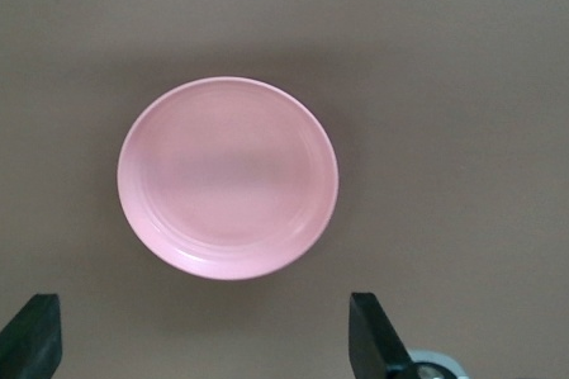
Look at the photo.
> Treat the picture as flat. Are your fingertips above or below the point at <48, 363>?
The fingertips appear above the point at <48, 363> in the picture.
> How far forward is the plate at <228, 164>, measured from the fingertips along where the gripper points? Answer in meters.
The plate at <228, 164>: 0.298 m.
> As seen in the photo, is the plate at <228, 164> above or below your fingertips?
The plate at <228, 164> appears above the fingertips in the photo.
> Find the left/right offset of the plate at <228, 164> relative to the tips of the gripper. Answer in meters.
About 0.002 m to the right, I think.
